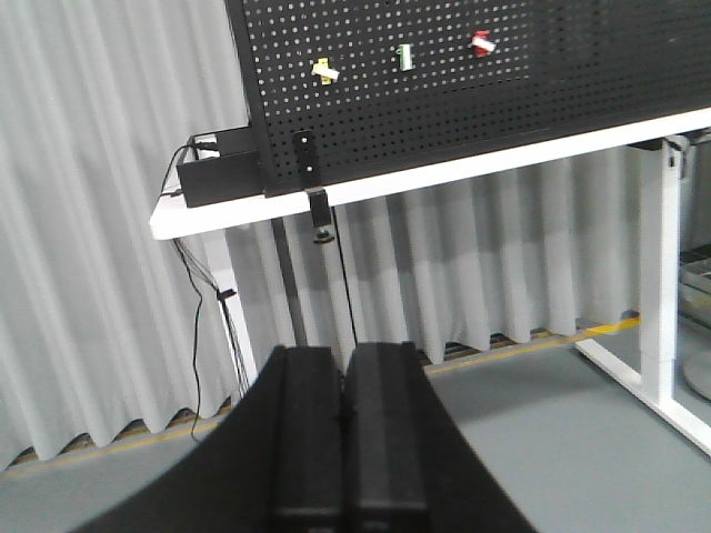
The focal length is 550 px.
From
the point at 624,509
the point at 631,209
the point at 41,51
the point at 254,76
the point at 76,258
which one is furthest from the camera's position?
the point at 631,209

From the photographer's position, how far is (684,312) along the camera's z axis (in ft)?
6.203

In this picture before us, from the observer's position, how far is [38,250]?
150.6 centimetres

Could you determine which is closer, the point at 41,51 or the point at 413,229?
the point at 41,51

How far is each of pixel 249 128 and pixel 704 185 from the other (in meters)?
1.897

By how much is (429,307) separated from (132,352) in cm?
91.4

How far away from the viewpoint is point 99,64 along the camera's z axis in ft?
4.628

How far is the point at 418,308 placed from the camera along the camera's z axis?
1786 mm

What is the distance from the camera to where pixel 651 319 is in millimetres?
1435

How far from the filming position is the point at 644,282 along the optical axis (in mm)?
1424

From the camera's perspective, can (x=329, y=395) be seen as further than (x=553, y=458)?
No

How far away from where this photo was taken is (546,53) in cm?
88.7

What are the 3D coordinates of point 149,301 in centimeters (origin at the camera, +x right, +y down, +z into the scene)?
(-58.2, 17.6, 165.7)

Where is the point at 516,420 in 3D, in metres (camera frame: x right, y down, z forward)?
(0.488, 0.498, 1.548)

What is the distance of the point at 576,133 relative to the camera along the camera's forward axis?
0.941 metres

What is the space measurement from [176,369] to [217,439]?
5.774 ft

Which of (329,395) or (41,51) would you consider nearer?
(329,395)

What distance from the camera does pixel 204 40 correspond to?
4.721 feet

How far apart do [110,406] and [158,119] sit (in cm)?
90.3

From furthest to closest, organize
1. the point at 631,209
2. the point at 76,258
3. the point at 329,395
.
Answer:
1. the point at 631,209
2. the point at 76,258
3. the point at 329,395

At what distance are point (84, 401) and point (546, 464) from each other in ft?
4.289

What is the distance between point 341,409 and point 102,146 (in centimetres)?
159.1

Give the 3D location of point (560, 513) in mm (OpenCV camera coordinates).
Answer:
(487, 605, 1234)
